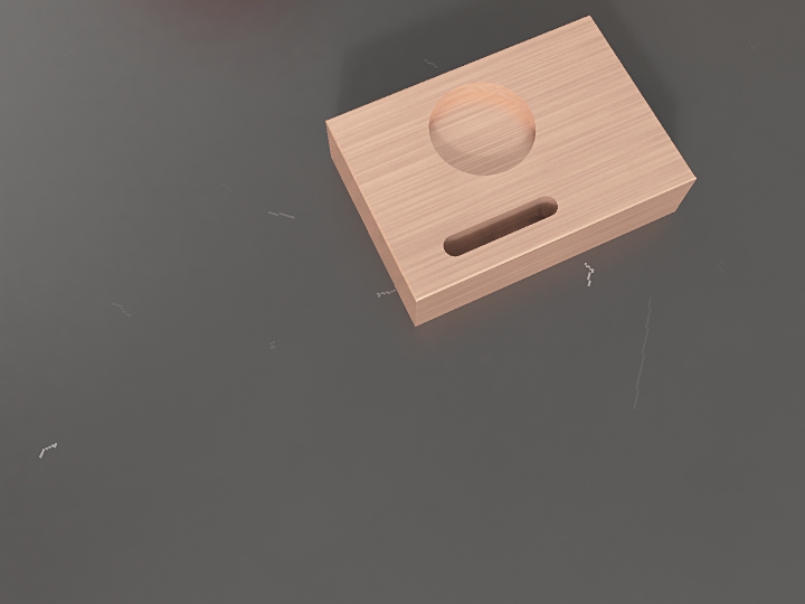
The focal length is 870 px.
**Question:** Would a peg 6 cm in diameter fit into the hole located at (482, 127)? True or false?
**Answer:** False

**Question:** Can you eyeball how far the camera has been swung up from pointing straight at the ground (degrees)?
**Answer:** 20 degrees

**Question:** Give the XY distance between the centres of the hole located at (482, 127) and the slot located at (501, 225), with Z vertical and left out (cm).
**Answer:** 3 cm

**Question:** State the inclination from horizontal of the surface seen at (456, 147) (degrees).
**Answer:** 0 degrees

